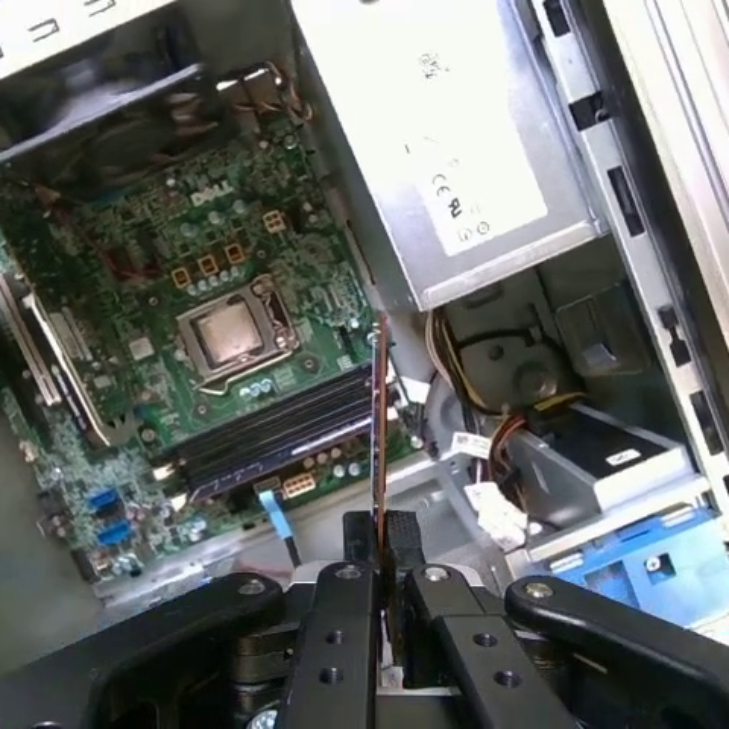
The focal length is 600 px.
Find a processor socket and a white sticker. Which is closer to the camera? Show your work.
Processor socket: at (237, 333), depth ~ 37.7 cm
White sticker: at (620, 459), depth ~ 25.6 cm
Comparison: 25.6 < 37.7
Answer: white sticker
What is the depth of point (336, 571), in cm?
12.4
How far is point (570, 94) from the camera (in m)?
0.220
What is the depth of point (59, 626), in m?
0.358
